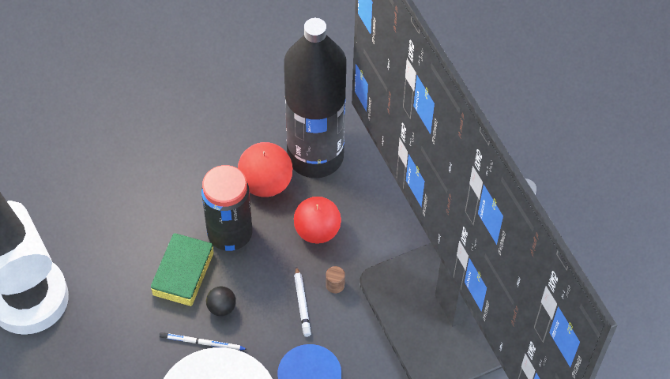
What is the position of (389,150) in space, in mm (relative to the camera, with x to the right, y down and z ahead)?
(75, -54, 1850)

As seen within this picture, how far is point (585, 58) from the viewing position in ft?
7.143

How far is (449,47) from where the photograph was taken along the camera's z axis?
2186 millimetres

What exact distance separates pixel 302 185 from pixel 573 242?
1.367 feet

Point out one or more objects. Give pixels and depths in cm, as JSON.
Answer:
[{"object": "monitor", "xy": [464, 224], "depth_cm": 165.7}, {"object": "cylinder", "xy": [335, 279], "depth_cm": 191.6}]

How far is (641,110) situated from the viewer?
2123mm

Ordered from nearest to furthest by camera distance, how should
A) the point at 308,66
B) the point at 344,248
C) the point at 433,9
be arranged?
1. the point at 308,66
2. the point at 344,248
3. the point at 433,9

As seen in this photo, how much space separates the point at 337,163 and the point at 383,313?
0.855ft

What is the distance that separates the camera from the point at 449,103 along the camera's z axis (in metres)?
1.553

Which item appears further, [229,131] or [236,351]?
[229,131]

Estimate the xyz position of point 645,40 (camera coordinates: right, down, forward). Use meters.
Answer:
(0.510, -0.245, 2.199)

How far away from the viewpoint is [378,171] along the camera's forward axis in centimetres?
205.6

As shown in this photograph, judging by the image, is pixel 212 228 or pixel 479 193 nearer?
pixel 479 193

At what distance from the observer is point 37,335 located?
1.900 metres

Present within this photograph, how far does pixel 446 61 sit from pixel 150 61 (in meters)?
0.773

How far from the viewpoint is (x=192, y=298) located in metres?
1.917

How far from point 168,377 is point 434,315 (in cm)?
38.6

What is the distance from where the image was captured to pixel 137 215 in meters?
2.009
